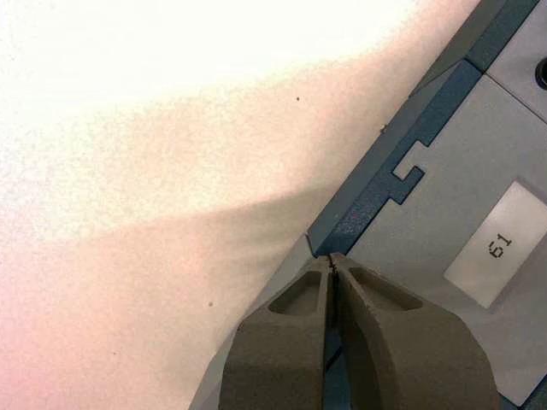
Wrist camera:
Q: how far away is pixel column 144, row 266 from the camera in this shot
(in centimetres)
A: From where the picture was taken, pixel column 144, row 266 is about 23.7cm away.
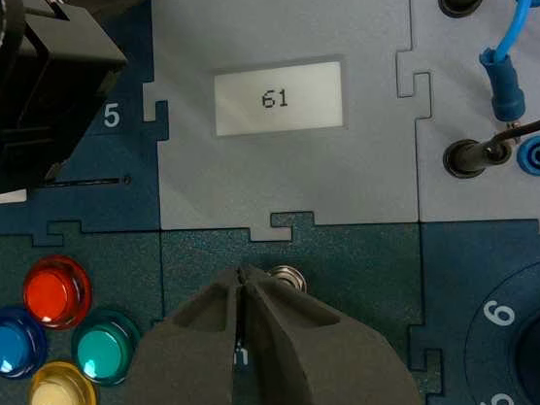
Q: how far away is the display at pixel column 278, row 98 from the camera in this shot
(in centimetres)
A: From where the picture was taken, the display at pixel column 278, row 98 is about 16.4cm away.
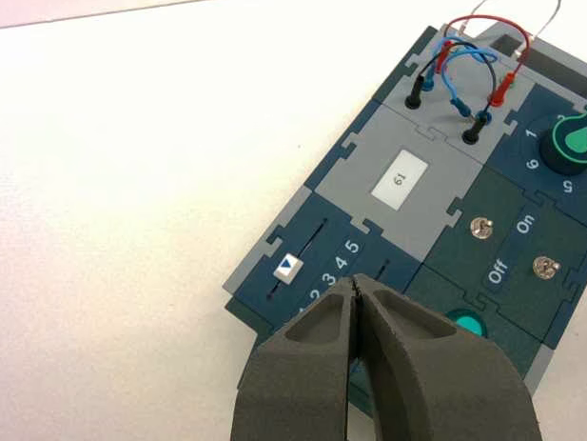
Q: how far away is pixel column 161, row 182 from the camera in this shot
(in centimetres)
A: From where the picture was taken, pixel column 161, row 182 is about 42.3cm away.
